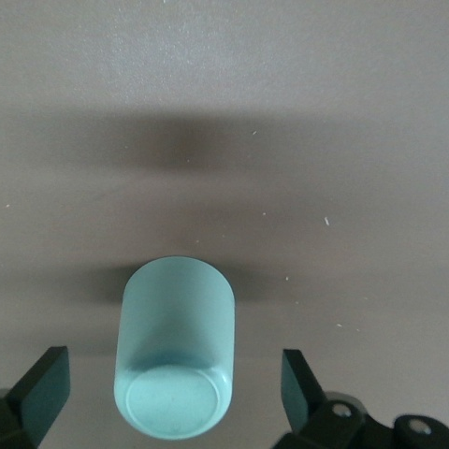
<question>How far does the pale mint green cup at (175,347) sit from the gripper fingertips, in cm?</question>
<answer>That's about 0.5 cm.</answer>
